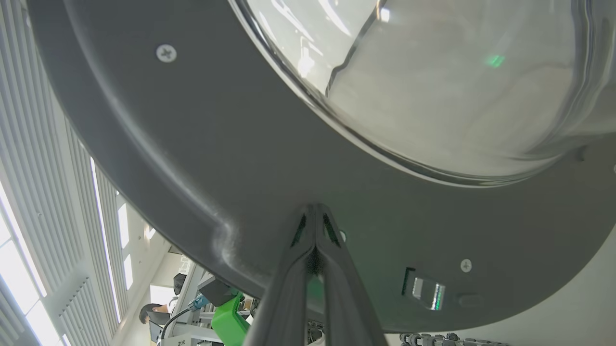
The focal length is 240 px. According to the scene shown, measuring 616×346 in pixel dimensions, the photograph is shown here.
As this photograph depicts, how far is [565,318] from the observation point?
1.147 feet
